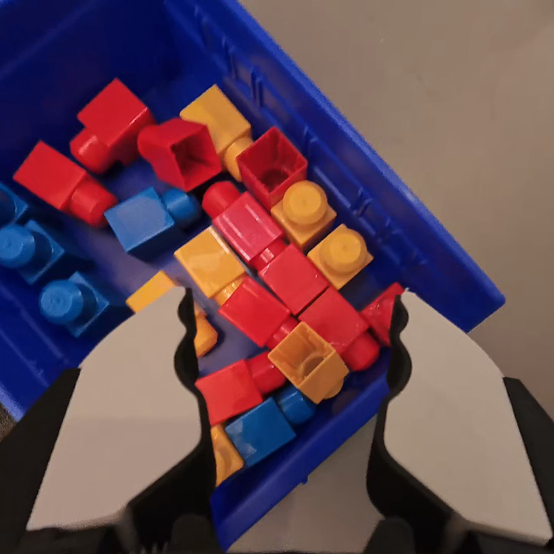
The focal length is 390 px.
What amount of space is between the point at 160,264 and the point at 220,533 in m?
0.187

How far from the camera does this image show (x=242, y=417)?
0.806 ft

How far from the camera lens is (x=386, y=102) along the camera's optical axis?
1.027 feet

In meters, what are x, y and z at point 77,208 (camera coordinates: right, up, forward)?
(-0.134, 0.043, 0.276)

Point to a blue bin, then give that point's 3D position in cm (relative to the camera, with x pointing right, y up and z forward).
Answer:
(46,24), at (-12.5, 13.5, 23.6)

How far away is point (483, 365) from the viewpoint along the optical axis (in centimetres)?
8.8

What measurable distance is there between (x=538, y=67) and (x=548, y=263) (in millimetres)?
154

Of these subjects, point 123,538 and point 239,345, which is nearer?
point 123,538

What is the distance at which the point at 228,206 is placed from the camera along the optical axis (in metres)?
0.267

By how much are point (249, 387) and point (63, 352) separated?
116 millimetres

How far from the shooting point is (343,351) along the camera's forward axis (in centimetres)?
25.1

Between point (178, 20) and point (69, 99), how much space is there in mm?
86

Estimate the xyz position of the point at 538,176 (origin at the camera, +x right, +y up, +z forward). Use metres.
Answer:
(0.203, 0.076, 0.300)

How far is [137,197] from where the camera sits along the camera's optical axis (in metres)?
0.270

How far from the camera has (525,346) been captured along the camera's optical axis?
0.279 metres

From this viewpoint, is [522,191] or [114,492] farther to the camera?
[522,191]

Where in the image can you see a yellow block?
[308, 359]

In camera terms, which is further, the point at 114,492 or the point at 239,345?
the point at 239,345

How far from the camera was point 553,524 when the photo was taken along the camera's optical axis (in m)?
0.054
